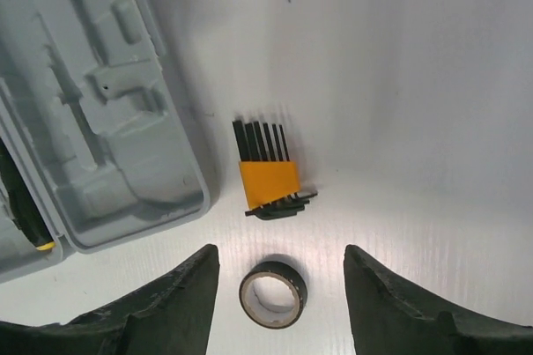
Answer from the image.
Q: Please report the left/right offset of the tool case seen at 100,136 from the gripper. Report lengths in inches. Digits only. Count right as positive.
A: -4
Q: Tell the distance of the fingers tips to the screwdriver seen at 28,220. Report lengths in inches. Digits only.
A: 8
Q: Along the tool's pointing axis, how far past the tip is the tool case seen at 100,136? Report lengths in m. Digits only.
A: 0.09
